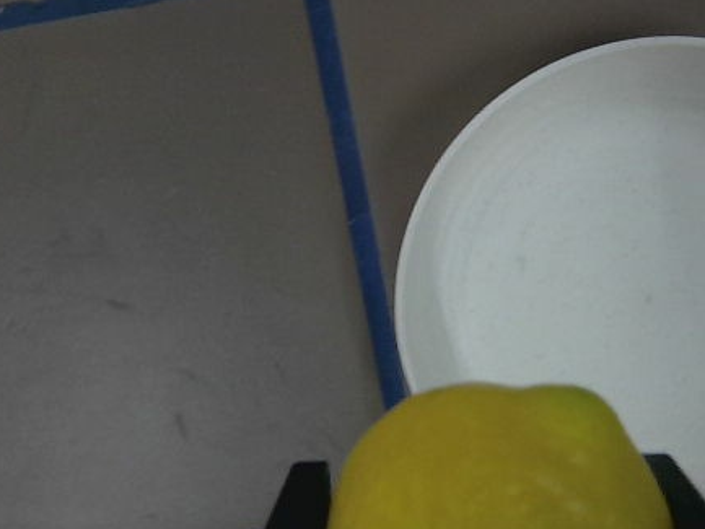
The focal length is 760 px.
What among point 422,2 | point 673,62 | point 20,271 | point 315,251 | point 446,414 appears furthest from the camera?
point 20,271

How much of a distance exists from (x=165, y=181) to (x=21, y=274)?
76 mm

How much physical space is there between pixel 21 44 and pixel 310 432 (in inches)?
7.85

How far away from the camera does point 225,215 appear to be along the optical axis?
0.319 m

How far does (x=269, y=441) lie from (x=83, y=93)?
0.165 meters

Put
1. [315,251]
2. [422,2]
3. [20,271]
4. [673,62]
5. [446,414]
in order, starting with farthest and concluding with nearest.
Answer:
[20,271] > [315,251] > [422,2] > [673,62] > [446,414]

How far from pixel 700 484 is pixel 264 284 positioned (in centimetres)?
19.8

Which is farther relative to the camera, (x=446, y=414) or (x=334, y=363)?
(x=334, y=363)

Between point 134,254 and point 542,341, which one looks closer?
point 542,341

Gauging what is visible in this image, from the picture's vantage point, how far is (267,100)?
30.6cm

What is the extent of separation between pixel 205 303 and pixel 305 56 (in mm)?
111

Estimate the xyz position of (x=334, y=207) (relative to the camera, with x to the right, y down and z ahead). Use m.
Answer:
(-0.007, -0.023, 0.311)

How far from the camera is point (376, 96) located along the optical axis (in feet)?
0.983

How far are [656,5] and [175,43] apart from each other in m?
0.190

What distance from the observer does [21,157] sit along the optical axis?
1.070 feet

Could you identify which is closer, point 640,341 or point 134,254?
point 640,341

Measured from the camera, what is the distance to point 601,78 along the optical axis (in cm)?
27.0

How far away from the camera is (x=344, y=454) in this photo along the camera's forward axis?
1.094 feet

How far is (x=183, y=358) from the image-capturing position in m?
0.334

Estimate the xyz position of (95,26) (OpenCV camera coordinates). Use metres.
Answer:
(-0.103, -0.096, 0.310)

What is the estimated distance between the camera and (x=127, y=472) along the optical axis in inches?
13.74

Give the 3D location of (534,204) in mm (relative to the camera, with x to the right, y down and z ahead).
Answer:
(72, -24, 295)

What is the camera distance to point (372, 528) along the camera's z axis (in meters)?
0.127
